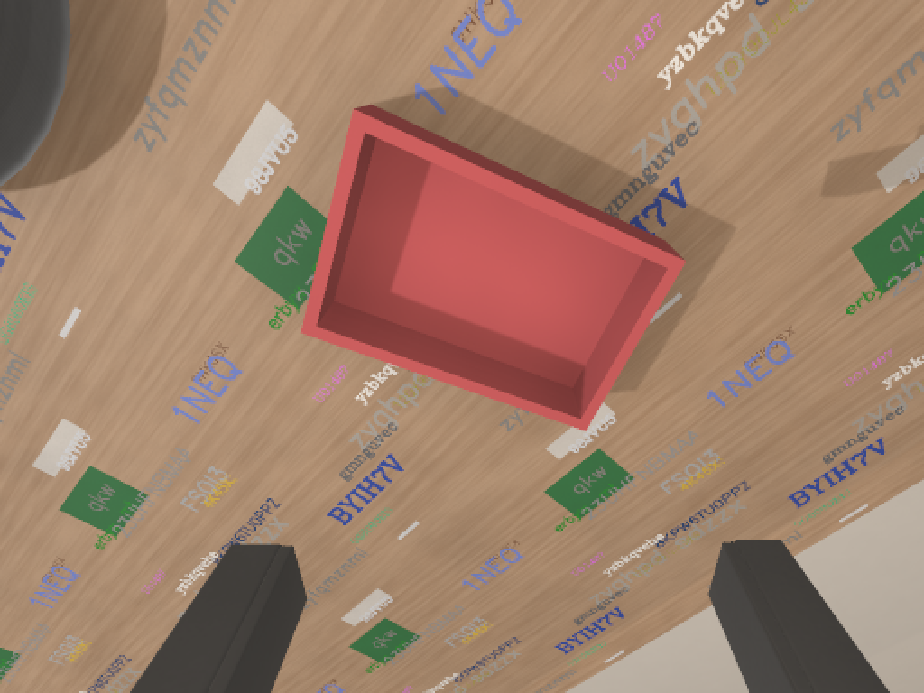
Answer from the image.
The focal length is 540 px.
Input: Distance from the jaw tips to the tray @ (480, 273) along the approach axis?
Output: 0.174 m
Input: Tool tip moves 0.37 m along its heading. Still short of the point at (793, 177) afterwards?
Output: no
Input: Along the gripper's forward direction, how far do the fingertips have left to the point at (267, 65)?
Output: 0.173 m
